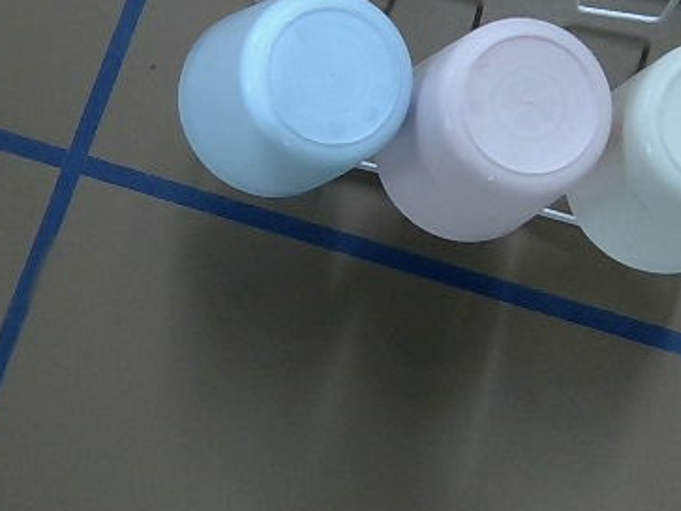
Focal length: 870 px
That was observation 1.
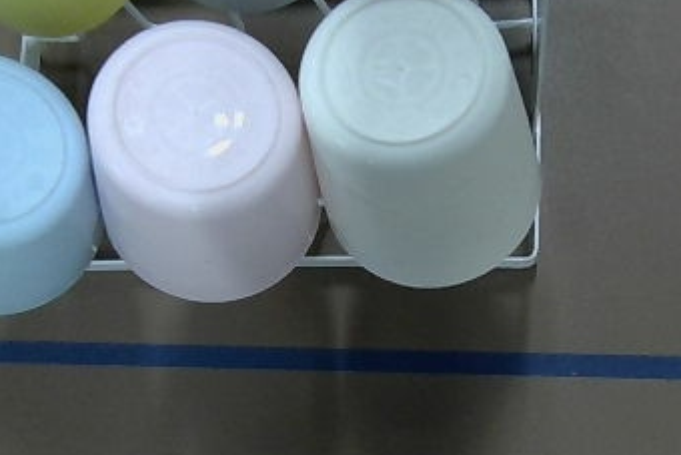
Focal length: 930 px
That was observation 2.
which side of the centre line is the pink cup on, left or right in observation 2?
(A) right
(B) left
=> (B) left
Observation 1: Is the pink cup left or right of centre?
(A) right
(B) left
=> (A) right
